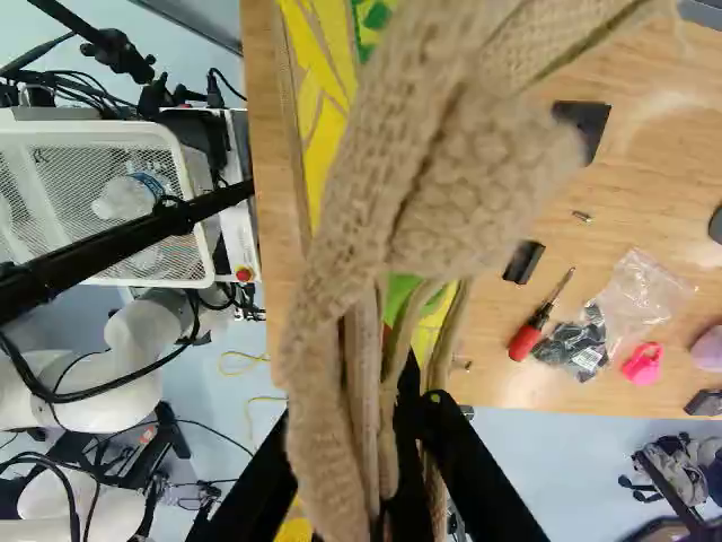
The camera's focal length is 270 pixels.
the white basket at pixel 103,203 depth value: 341 millimeters.
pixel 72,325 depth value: 1348 millimeters.
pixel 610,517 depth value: 2328 millimeters.
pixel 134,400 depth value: 401 millimeters.
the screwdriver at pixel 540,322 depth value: 415 millimeters.
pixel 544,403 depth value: 525 millimeters.
